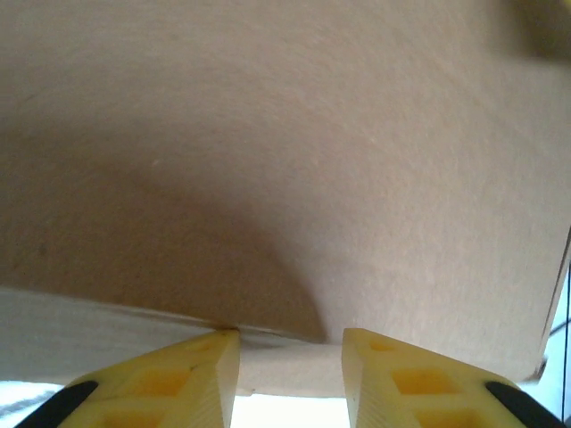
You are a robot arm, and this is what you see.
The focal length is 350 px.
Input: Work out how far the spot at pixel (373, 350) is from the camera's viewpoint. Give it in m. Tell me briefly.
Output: In this image, the depth of the spot at pixel (373, 350) is roughly 0.077 metres.
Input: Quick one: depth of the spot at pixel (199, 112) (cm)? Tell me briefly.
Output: The spot at pixel (199, 112) appears at a camera distance of 8.7 centimetres.
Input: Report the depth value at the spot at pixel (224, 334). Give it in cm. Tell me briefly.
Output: Measured from the camera, the spot at pixel (224, 334) is 8.5 centimetres away.
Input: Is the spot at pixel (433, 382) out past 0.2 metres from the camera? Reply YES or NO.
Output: NO
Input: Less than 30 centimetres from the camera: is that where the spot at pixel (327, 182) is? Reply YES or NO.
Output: YES
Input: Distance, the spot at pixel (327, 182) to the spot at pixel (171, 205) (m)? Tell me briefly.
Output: The spot at pixel (327, 182) and the spot at pixel (171, 205) are 0.049 metres apart.
